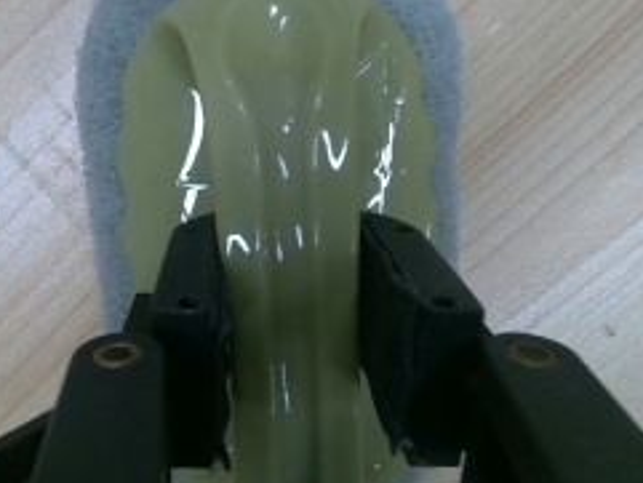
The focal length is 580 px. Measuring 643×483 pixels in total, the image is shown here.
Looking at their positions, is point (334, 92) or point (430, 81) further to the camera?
point (430, 81)

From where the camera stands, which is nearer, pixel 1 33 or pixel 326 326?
pixel 326 326

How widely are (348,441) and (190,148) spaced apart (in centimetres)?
5.3

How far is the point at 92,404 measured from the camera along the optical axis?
6.0cm

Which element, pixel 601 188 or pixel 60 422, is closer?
pixel 60 422

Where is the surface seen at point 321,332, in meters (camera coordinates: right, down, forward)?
(0.000, 0.014, 0.089)

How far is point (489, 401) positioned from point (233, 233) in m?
0.04

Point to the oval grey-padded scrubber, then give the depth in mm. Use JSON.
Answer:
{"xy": [273, 150], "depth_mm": 84}

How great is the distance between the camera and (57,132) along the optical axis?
0.423ft

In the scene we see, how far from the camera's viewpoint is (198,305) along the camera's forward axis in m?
0.07

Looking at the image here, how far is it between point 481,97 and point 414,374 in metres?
0.08

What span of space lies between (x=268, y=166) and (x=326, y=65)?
0.057 ft

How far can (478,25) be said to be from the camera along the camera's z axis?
0.454 feet

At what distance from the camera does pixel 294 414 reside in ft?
0.29

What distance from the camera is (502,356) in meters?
0.08

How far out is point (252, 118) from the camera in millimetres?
84

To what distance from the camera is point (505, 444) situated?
0.07 m

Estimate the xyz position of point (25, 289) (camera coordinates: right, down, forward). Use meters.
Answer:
(-0.074, 0.012, 0.136)
